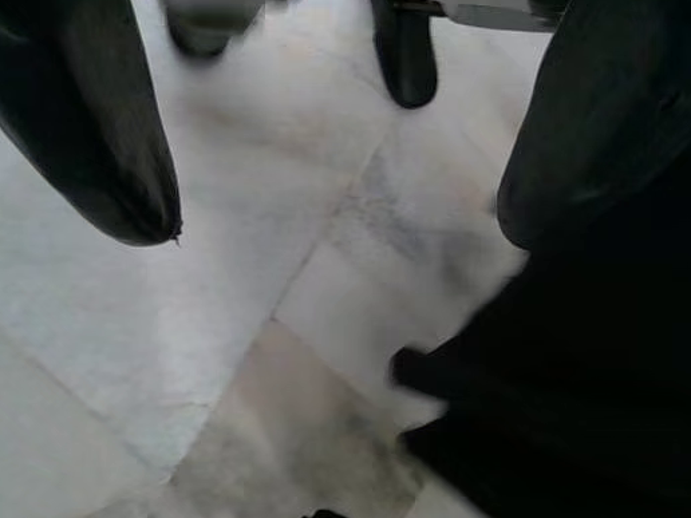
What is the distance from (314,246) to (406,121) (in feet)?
0.630

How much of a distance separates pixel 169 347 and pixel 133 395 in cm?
6.9

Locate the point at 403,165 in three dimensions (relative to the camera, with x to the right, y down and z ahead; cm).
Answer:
(7.0, -11.5, 65.7)

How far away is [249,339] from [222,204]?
161 mm

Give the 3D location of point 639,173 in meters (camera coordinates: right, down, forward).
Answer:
(0.040, -0.012, 0.074)

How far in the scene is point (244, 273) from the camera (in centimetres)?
61.4

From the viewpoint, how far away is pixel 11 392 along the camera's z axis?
56.3 centimetres

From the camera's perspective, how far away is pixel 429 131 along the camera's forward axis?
66.7 centimetres

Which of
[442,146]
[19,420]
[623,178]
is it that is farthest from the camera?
[442,146]

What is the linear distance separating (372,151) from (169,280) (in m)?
0.281

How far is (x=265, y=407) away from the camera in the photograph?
638 mm

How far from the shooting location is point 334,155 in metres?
0.627

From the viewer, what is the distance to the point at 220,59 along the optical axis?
583 millimetres

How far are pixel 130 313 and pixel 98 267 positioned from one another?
0.204ft

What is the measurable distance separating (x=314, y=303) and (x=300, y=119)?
0.708 ft

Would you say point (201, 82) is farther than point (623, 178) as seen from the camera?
Yes

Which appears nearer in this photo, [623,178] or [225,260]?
[623,178]

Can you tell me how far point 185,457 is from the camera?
2.029 feet

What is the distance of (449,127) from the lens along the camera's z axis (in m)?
0.674

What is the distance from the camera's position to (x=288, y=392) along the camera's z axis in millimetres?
644

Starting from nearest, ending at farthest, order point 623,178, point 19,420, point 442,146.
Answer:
point 623,178 → point 19,420 → point 442,146

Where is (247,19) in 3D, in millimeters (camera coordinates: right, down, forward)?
(-59, -144, 318)
